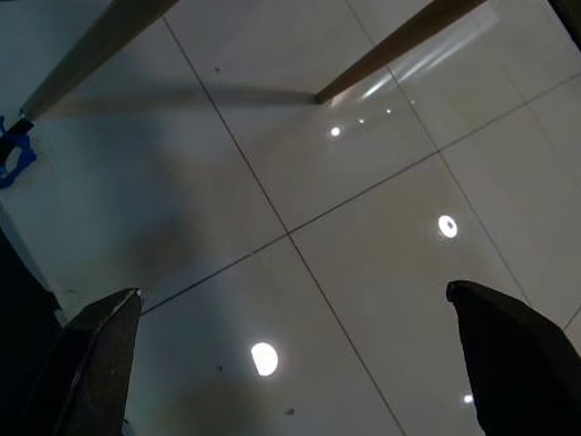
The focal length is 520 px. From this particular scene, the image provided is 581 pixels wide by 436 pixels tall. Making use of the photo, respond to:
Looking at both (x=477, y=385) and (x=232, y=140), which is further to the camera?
(x=232, y=140)

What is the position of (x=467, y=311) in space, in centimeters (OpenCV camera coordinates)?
(3.6, 1.9, 10.9)

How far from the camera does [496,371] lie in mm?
95

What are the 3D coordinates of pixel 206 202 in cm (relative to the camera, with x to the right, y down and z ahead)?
(-14.9, -2.7, 90.7)

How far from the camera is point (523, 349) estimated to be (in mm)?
86

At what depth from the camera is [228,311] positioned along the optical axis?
2.836ft

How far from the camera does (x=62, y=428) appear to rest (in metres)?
0.07

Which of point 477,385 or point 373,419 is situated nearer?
point 477,385

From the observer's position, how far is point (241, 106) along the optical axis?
101.4 cm

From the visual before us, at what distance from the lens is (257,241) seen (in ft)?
3.06

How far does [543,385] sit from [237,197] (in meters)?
0.87

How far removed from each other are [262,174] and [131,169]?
24.6 cm

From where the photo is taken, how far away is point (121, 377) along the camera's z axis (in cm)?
9.5

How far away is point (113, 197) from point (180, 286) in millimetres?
181

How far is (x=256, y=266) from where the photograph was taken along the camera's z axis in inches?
35.97

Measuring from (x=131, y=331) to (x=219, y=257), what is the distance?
785mm

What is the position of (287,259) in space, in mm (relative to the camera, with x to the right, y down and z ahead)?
(-7, 74, 950)

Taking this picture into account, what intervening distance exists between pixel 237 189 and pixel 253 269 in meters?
0.15

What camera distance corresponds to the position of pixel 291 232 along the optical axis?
0.97 m

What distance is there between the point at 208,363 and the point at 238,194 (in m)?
0.30

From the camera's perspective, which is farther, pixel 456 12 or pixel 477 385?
pixel 456 12
